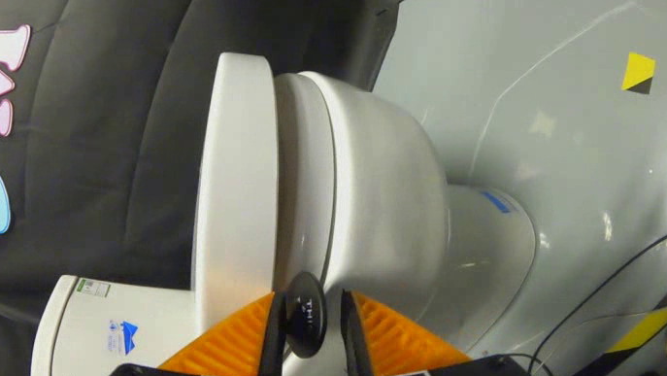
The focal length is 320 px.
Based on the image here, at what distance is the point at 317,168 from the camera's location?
149 mm

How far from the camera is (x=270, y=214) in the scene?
12.9 cm

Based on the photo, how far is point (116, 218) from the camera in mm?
681

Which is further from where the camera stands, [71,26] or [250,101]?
[71,26]

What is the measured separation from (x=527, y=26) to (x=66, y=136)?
942 millimetres

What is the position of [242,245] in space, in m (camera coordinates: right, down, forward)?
(-0.037, 0.028, 0.126)

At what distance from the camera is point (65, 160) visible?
1.890 ft

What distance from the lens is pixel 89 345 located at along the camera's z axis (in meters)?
0.273

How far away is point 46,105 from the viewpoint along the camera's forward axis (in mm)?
503

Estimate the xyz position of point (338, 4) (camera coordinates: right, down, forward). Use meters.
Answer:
(0.020, -0.518, 0.665)

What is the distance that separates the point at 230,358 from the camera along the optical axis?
83mm

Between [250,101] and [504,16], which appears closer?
[250,101]

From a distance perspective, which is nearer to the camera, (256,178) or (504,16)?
(256,178)

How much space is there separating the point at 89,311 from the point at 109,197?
1.412 ft

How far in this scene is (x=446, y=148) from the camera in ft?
1.478

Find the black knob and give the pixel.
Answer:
(305, 313)

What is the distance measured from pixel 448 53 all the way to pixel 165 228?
0.789 m

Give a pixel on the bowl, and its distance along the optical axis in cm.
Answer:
[381,195], 15.0 cm

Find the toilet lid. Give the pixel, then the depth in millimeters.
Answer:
(235, 185), 127 millimeters

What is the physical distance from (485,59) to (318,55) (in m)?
0.433
